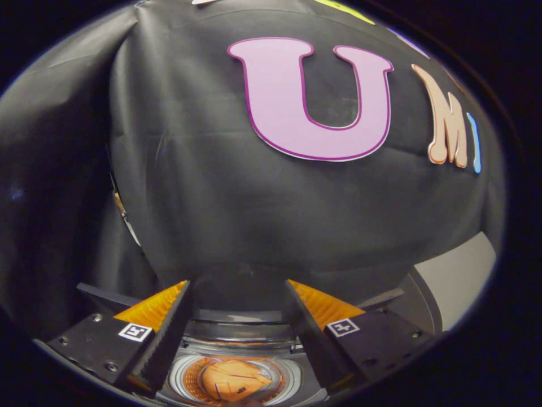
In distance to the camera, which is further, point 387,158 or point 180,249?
point 180,249

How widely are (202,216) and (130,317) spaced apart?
11.94 inches

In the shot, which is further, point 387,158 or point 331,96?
point 387,158

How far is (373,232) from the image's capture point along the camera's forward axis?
39.2 cm

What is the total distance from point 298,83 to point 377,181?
0.254 meters

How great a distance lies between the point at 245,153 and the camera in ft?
1.039

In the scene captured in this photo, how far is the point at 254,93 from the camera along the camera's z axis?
257 mm

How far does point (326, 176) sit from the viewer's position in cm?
33.6

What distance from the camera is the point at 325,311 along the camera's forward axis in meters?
0.093

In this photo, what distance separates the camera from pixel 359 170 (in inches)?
12.74

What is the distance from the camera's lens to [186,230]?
354mm

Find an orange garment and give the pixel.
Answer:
(234, 381)

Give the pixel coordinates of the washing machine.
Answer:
[236, 330]

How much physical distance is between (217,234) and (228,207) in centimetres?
7.7

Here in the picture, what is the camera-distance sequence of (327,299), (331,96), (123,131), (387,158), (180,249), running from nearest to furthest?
(327,299)
(123,131)
(331,96)
(387,158)
(180,249)

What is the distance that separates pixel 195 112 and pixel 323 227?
0.359m

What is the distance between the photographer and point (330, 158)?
31.6cm

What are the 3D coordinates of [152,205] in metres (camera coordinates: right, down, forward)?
(-0.217, 0.002, 0.291)

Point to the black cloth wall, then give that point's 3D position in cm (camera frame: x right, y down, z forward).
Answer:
(213,198), at (-11.1, -1.3, 34.9)

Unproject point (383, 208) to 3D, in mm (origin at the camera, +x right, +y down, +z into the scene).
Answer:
(253, 10, 360)
